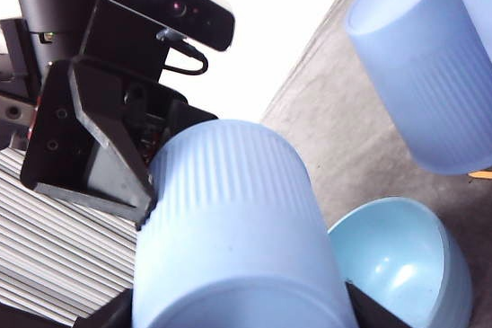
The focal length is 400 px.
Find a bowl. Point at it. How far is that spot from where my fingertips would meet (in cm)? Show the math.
Where the fingertips would meet: pixel (241, 300), depth ≈ 12.3 cm
Bowl: pixel (402, 258), depth ≈ 28.0 cm
Forward = object depth − fingertip depth = 28.0 − 12.3 = 15.7 cm
Right of the fingertips ≈ 11.3 cm
Down from the fingertips ≈ 0.8 cm
Distance = √(forward² + right² + down²) = √(15.7² + 11.3² + 0.8²) = 19.4 cm
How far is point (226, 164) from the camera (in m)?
0.12
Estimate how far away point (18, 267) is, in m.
0.92
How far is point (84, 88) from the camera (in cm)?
16.4
